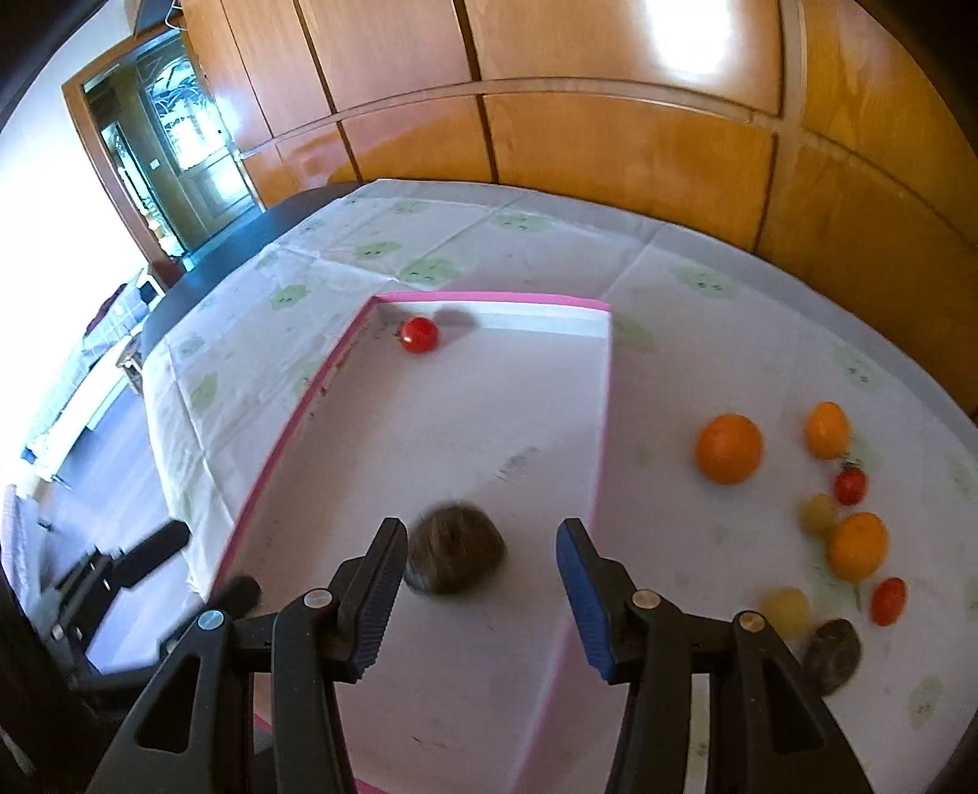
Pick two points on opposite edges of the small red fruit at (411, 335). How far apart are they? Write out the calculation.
Actual span ≈ 3.0 cm
Endpoints: (397, 335), (438, 335)
Apparent span = 438 - 397 = 41 px
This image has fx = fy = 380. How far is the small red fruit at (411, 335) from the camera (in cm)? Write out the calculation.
Distance = focal length · actual span / apparent span = 380 · 3.0 / 41 = 27.8 cm
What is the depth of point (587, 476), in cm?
19.4
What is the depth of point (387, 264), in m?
0.360
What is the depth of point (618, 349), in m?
0.244
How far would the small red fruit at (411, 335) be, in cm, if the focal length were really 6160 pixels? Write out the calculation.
Distance = focal length · actual span / apparent span = 6160 · 3.0 / 41 = 450.7 cm
